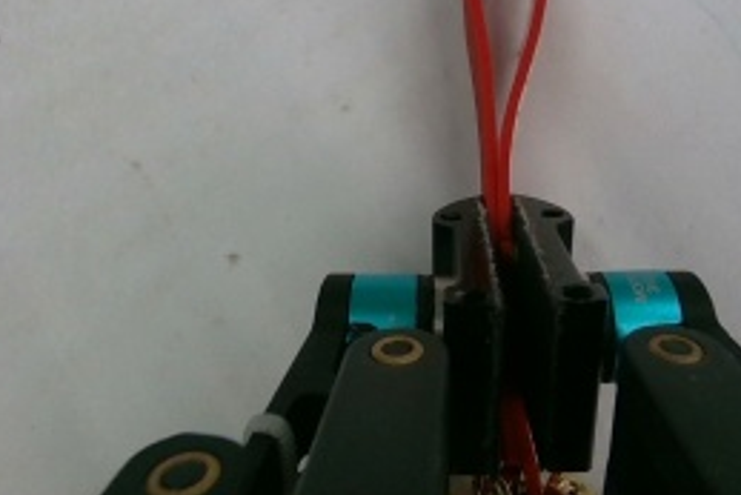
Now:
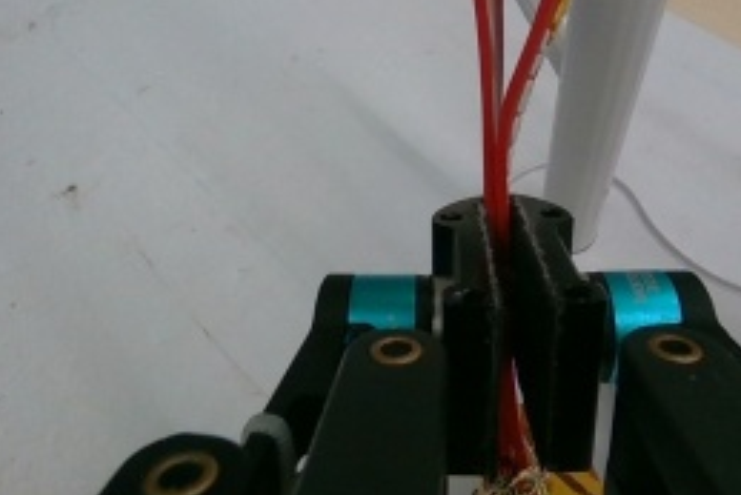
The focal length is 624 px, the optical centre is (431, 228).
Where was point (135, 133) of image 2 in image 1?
out of view
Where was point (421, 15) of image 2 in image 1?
out of view
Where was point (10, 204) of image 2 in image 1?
out of view
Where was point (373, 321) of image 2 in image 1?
on the gripper
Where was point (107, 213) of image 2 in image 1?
out of view
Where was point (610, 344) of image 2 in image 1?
on the gripper
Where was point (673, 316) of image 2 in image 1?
on the gripper
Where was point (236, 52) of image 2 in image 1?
out of view
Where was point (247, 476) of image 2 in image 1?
on the gripper
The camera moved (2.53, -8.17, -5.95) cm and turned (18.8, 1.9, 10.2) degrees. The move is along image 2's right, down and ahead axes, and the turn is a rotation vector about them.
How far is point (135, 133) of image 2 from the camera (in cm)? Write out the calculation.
Match in image 1: out of view, so can't triangulate
Depth by eye: about 26.8 cm
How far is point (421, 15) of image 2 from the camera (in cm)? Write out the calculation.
Match in image 1: out of view, so can't triangulate
Depth by eye: about 29.3 cm
